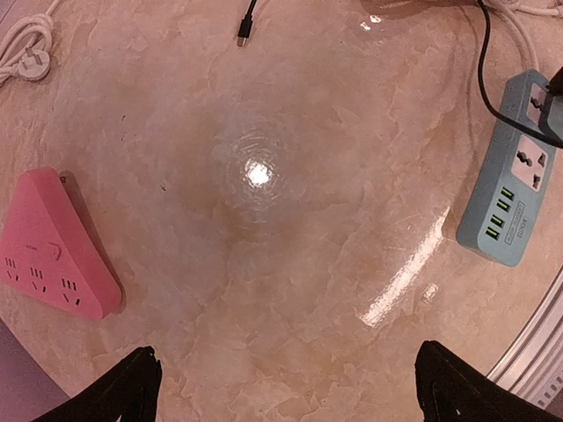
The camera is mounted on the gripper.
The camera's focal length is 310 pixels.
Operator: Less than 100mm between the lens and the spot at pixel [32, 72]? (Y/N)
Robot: N
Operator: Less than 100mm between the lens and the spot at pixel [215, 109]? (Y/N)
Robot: N
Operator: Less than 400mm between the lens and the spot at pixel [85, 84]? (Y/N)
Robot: Y
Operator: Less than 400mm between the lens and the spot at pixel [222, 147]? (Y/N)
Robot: Y
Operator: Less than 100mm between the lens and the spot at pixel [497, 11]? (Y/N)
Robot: N
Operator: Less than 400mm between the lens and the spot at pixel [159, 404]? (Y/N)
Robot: Y
